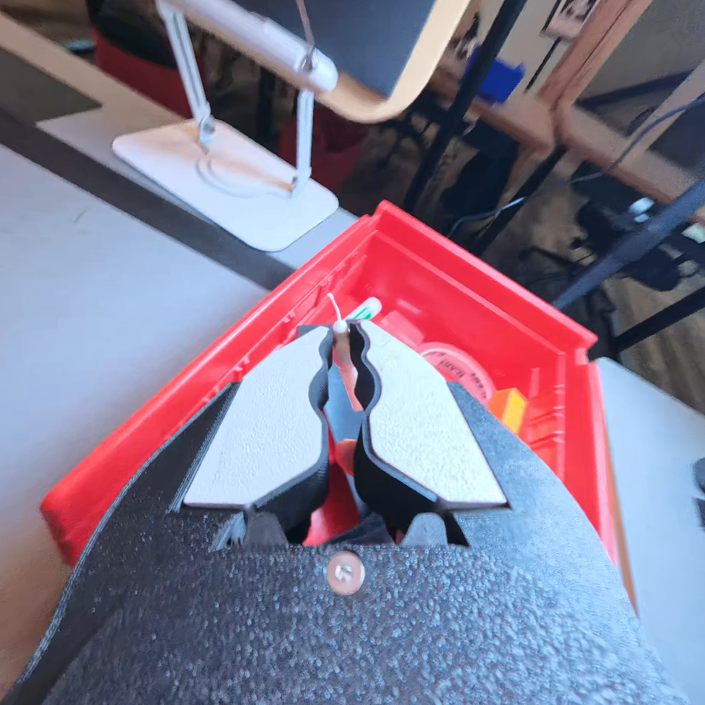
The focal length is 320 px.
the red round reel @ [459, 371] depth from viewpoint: 31.7 cm
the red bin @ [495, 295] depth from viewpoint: 28.0 cm
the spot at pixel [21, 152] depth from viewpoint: 29.3 cm
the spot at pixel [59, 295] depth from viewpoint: 23.4 cm
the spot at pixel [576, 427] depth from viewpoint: 22.4 cm
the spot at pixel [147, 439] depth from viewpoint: 12.5 cm
